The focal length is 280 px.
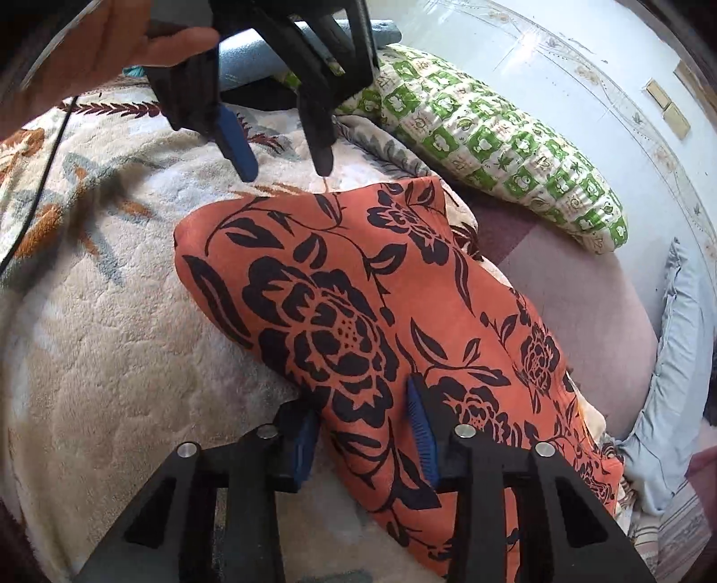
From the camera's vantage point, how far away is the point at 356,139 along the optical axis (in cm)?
33.7

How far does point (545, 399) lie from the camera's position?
0.619 ft

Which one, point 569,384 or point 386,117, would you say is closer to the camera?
point 569,384

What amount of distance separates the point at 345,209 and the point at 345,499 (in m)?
0.151

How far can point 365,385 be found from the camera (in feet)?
0.325

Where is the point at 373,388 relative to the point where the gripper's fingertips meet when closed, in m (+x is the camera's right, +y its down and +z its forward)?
(0.003, -0.006, -0.029)

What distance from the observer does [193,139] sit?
186 millimetres

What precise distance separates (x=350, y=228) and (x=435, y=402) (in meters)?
0.098

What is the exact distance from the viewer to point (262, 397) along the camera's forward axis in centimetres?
11.2

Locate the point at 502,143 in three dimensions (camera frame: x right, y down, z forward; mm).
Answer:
(182, -213, 282)

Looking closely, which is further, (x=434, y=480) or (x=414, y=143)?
(x=414, y=143)

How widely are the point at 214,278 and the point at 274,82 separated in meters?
0.375

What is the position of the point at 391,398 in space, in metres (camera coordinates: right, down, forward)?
(0.011, 0.036, 0.104)

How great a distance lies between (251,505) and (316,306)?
7.1 cm

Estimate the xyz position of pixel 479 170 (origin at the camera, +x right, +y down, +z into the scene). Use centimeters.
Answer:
(15.6, -18.3, 31.6)

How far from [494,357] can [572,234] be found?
0.315 metres

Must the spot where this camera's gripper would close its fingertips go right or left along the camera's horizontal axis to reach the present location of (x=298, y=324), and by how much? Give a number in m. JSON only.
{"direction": "left", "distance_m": 0.024}

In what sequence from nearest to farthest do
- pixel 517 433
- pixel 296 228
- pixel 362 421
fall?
pixel 362 421
pixel 296 228
pixel 517 433

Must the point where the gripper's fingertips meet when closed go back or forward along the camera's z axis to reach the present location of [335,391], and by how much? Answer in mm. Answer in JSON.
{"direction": "back", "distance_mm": 36}

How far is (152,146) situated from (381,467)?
278 mm

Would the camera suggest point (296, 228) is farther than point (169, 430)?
Yes

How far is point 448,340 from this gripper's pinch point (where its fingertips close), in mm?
54

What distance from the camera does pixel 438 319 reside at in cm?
15.3

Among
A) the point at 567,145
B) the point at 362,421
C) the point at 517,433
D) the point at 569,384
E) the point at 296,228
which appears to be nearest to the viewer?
the point at 362,421

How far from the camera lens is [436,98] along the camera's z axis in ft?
0.926

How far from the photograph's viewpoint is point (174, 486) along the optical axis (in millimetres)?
48

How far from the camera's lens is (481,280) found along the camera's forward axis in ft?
0.629
